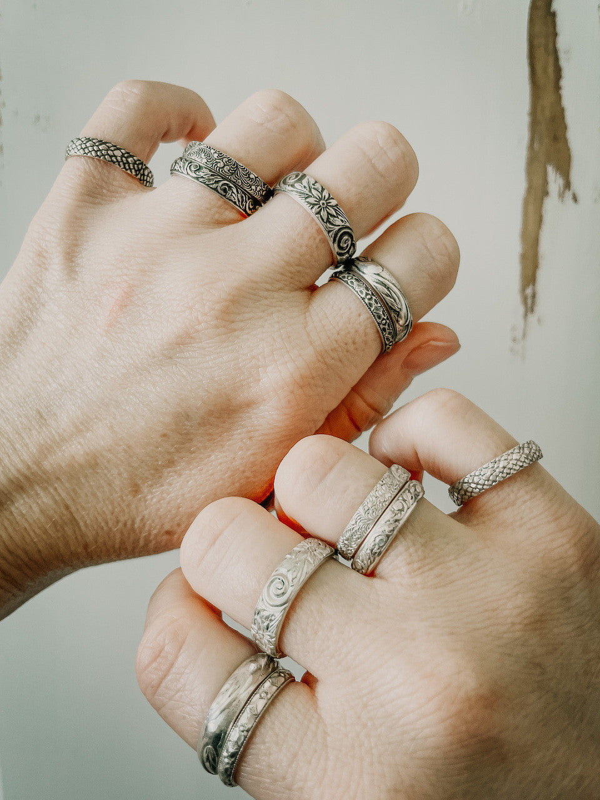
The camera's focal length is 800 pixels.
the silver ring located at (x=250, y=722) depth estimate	0.122 metres
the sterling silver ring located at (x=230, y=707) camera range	0.123 metres
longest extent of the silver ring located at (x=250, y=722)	0.019 metres
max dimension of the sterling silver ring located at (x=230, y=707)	0.020 metres
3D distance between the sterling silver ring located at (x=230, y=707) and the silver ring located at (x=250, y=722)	0.004 metres
